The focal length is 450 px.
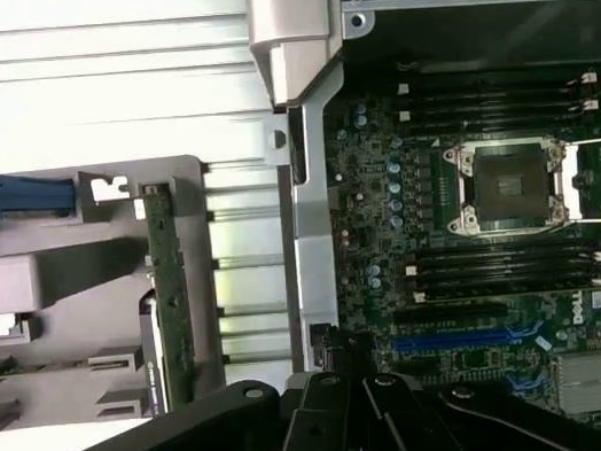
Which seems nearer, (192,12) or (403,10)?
(403,10)

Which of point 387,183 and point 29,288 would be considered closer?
point 29,288

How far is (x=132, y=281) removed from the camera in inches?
14.71

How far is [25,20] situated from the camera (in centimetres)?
37.0

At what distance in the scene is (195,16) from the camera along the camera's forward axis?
36.4cm

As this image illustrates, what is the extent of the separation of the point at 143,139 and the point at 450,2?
26.3 cm

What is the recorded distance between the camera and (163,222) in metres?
0.31

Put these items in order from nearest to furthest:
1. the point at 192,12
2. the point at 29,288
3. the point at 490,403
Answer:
the point at 490,403 < the point at 29,288 < the point at 192,12

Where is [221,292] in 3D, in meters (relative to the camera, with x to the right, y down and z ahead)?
(-0.064, 0.054, 0.376)

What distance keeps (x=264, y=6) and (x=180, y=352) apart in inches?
9.30

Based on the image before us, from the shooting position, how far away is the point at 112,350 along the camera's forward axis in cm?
36.4

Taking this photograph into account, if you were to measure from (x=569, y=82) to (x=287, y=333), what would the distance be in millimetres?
299

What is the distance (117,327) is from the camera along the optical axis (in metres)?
0.38

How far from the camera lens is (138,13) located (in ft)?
1.20

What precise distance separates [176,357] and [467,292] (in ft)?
0.73

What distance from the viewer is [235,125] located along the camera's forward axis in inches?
14.45

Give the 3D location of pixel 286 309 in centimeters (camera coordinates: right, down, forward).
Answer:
(-1.1, 6.8, 37.4)

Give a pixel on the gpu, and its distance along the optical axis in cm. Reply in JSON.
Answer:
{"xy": [168, 300], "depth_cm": 31.0}
